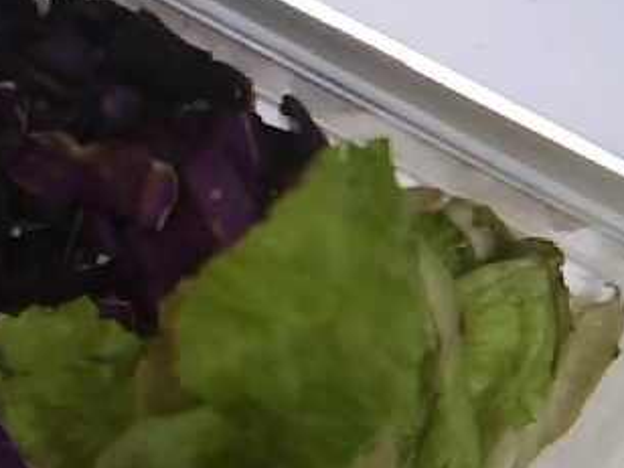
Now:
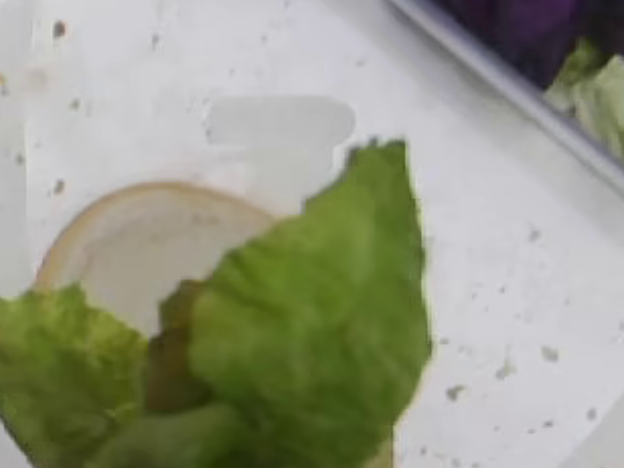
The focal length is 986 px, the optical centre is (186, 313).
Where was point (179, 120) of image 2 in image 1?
out of view
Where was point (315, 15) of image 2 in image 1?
out of view
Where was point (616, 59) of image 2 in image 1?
out of view
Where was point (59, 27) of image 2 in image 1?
out of view
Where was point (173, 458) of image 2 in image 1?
moved
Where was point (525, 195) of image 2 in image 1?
out of view
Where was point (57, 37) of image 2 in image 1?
out of view
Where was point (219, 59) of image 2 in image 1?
out of view
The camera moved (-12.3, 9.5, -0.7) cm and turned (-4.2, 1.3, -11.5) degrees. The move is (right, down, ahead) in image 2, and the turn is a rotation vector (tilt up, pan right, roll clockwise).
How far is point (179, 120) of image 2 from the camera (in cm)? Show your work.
Same point in image 1: out of view, so can't triangulate
Depth by eye: about 27.8 cm
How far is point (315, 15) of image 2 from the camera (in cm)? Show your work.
Same point in image 1: out of view, so can't triangulate
Depth by eye: about 27.0 cm
